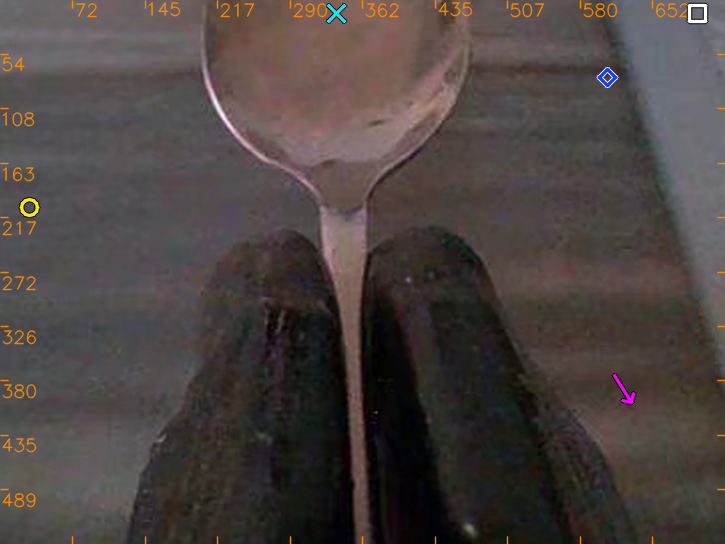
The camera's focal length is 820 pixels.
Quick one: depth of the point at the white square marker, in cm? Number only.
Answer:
28.9
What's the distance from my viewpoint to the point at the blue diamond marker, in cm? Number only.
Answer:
26.6
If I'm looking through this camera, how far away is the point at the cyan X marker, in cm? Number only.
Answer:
12.4
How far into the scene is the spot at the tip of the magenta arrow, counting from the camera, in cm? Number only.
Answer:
17.8
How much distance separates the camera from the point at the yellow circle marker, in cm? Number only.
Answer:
22.3
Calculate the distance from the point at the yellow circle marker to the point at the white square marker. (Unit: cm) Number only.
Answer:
23.2
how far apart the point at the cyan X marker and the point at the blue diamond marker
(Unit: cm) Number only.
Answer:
16.5
